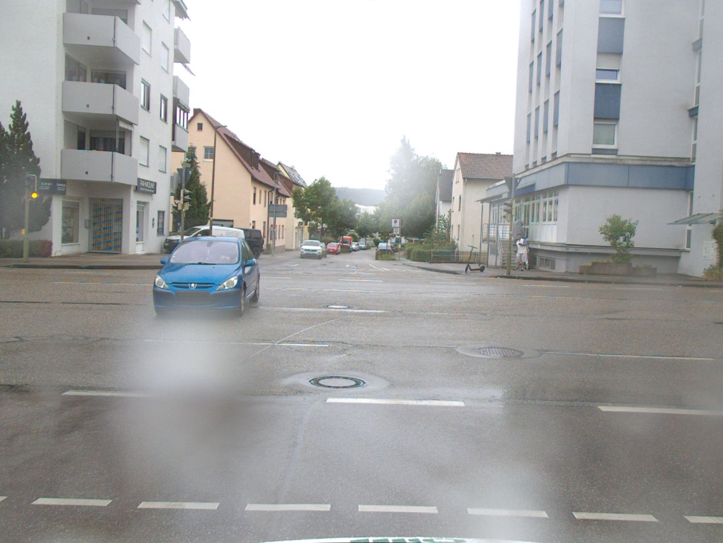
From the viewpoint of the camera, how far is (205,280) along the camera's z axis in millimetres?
14285

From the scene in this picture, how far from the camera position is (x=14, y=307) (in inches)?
610

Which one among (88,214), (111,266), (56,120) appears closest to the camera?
(111,266)

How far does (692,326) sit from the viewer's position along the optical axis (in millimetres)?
14659

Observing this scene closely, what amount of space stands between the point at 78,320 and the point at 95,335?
1.94 metres

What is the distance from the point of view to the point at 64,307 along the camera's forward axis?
15531 mm

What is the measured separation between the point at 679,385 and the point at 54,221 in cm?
2770

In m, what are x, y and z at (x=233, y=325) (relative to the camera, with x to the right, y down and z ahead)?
(-2.38, 0.95, 13.59)

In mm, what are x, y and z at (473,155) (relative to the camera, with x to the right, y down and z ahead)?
(11333, -11162, 73614)

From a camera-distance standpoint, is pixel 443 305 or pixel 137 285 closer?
pixel 443 305

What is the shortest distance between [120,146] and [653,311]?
26.6m

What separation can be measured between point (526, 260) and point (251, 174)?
105ft

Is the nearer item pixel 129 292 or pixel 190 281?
pixel 190 281

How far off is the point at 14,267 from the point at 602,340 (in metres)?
20.8

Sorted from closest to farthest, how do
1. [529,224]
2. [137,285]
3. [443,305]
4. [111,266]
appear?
[443,305]
[137,285]
[111,266]
[529,224]

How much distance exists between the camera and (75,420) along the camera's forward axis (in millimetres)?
7192

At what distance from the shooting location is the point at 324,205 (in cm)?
7358

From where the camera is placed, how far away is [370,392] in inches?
334

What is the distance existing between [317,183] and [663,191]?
45426 millimetres

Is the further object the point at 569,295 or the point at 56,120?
the point at 56,120

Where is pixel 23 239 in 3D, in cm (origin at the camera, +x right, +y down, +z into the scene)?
(-1419, -128, 3078)

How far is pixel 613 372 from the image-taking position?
995 cm

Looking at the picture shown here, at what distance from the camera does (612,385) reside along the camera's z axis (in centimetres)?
907
